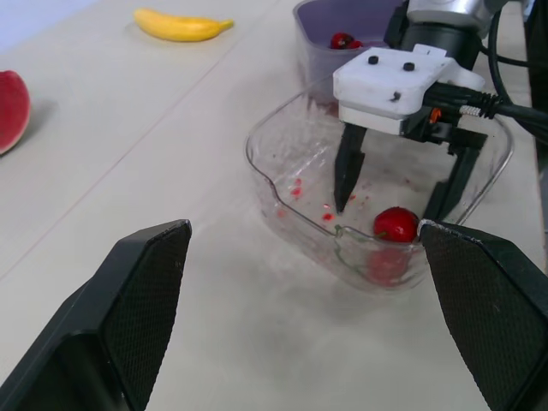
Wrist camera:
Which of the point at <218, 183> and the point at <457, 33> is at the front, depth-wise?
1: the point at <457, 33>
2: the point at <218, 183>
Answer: 1: the point at <457, 33>
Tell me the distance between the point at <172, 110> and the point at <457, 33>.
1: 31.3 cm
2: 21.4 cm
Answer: 1: 31.3 cm
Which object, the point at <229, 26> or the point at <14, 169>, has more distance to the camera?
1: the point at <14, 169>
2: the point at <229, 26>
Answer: 2: the point at <229, 26>
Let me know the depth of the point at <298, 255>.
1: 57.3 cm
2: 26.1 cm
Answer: 2: 26.1 cm
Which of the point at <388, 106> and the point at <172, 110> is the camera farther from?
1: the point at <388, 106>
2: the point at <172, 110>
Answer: 2: the point at <172, 110>
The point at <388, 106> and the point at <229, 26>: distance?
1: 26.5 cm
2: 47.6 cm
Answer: 2: 47.6 cm
